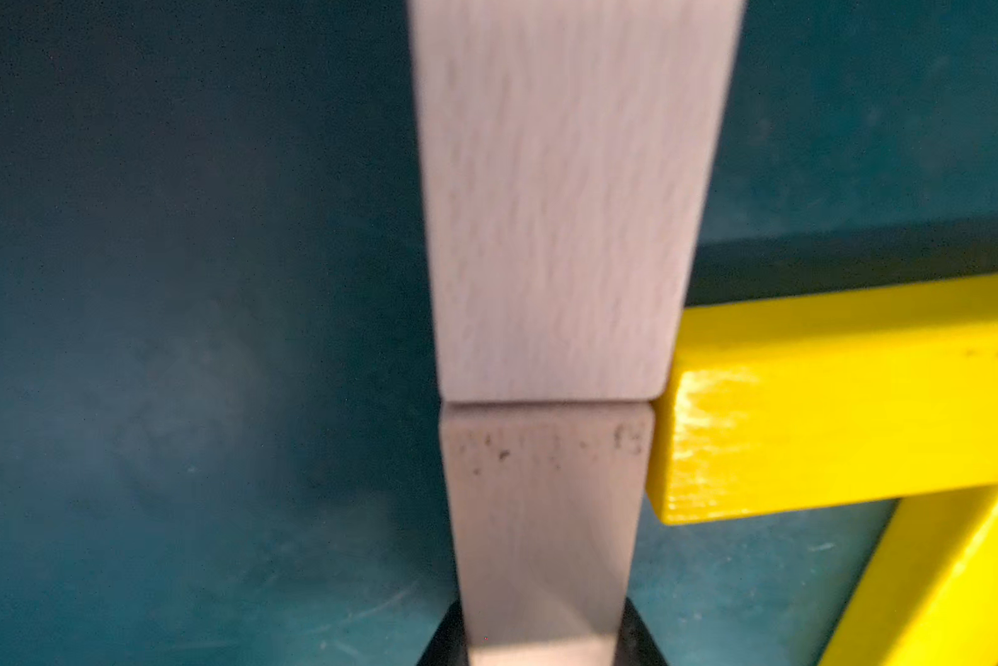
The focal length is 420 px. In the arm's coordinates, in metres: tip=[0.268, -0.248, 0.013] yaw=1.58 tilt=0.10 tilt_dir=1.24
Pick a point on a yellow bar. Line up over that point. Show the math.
Yellow bar: at (848, 397)
Spot straight below the gripper: (545, 578)
Error right in the image ≈ 0.041 m
Error up in the image ≈ 0.056 m
Image right, in the arm's axes = (cos(yaw), sin(yaw)) = (cos(1.58), sin(1.58)) = (-0.009, 1.000)
Image up, in the arm's axes = (-sin(yaw), cos(yaw)) = (-1.000, -0.009)
Move = error right × image right + error up × image up = 0.041 × (-0.009, 1.000) + 0.056 × (-1.000, -0.009) = (-0.056, 0.040) m
New position = tip + move = (0.268, -0.248) + (-0.056, 0.040) = (0.212, -0.208) m
Distance to move = √((-0.056)² + 0.040²) = 0.069 m
Lined up before moving (within 0.02 m)? 0.069 ≥ 0.02, so no
